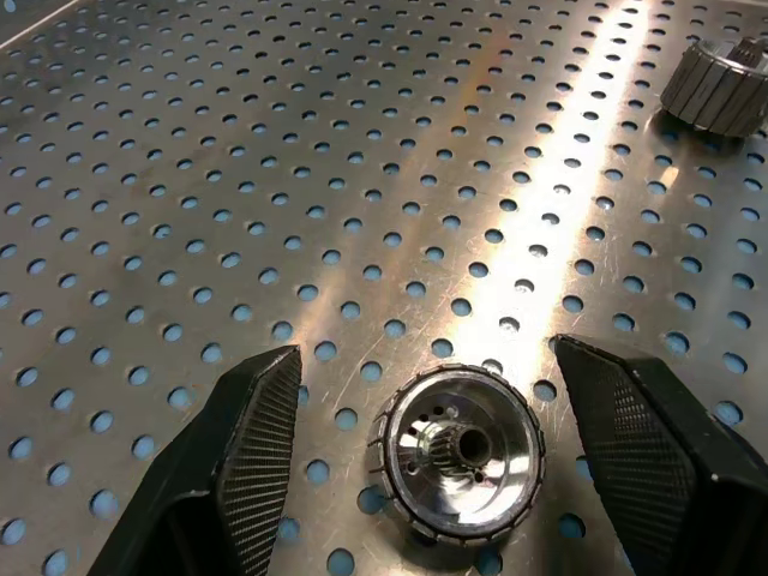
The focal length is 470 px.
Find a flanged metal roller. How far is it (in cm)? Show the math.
Location: (456, 455)
Endpoints: (408, 383), (515, 525)
Apparent size = √((515 − 408)² + (525 − 383)²) = 178 px
Real size ≈ 3.7 cm
Distance from the camera = focal length × real size / apparent size = 470 × 3.7 / 178 = 9.8 cm
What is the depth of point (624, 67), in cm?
20.6
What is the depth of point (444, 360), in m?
0.130
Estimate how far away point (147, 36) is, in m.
0.226
